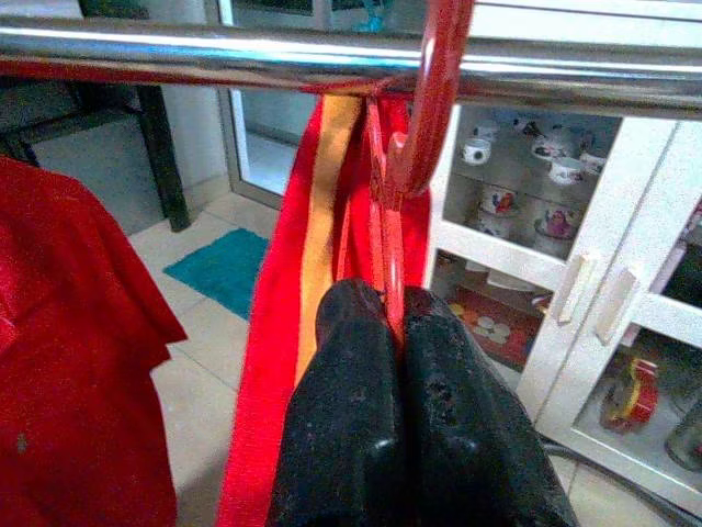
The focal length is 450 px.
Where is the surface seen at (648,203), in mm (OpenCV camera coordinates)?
(401, -74, 592)

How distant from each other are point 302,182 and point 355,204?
0.078ft

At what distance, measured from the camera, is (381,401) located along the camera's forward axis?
6.1 centimetres

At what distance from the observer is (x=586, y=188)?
26.42 inches

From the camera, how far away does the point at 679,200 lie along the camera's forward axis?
0.569 meters

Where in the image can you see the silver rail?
(221, 49)

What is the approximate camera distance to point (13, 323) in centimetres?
32.3

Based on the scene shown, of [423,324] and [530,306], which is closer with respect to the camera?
[423,324]

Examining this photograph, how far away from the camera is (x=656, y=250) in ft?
1.967

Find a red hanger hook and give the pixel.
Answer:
(433, 88)

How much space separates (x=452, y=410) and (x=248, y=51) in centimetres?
10.8

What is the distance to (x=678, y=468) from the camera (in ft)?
2.411

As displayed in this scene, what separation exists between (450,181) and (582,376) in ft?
1.294

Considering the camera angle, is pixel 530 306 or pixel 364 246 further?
pixel 530 306

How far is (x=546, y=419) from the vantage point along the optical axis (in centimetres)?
81.2

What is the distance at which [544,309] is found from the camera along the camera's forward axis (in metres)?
0.771

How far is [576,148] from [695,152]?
0.486 feet

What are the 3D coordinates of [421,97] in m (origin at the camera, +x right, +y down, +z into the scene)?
(0.010, -0.023, 0.064)

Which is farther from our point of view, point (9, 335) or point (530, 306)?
point (530, 306)
